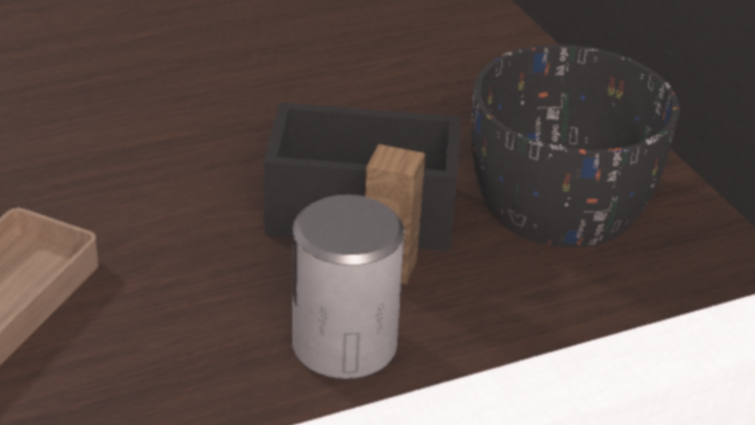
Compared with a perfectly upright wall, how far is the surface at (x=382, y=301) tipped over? 0 deg.
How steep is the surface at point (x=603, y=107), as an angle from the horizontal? 83 deg.
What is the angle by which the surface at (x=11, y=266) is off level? 0 deg.
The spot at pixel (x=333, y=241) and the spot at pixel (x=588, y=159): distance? 22.2 centimeters.
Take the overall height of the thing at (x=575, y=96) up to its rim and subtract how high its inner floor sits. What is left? 9.7 centimeters.
